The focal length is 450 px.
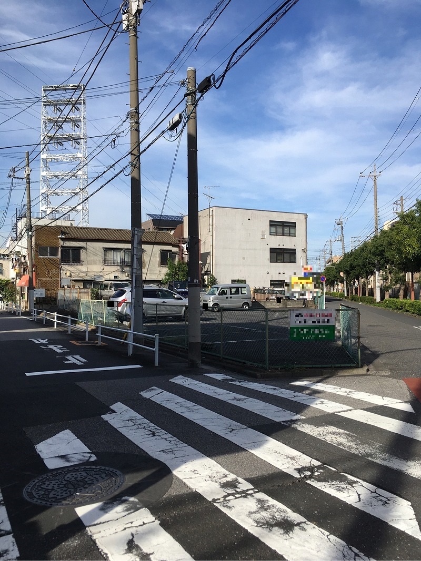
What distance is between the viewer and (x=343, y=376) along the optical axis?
1014cm

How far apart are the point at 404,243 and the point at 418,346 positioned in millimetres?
16827

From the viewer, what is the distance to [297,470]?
180 inches

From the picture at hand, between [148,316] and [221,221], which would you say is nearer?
[148,316]

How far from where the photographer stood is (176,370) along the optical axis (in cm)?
1060

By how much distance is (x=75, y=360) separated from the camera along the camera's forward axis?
11883 mm

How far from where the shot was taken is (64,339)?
17281 millimetres

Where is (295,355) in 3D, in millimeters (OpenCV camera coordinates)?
(2239, 1969, 11750)

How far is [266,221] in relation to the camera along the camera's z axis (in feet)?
169

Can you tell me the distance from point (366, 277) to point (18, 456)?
59712 mm

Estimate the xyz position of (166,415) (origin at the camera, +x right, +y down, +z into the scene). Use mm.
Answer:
(-660, 2022, 6695)

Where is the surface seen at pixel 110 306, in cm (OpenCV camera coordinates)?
(-410, 106, 1825)

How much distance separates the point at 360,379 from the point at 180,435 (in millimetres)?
5425

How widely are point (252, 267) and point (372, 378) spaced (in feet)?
135

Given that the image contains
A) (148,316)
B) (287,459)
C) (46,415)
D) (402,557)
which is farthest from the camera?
(148,316)

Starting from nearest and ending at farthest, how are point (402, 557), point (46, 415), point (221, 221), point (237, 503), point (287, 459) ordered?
point (402, 557) < point (237, 503) < point (287, 459) < point (46, 415) < point (221, 221)

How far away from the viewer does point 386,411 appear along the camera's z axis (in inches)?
274

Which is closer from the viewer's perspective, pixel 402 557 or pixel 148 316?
pixel 402 557

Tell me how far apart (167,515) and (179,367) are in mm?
7518

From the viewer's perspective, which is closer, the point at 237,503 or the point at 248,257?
the point at 237,503

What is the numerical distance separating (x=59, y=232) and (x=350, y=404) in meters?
38.3

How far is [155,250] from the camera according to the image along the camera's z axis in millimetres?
46156

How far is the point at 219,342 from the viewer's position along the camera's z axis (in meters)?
12.3
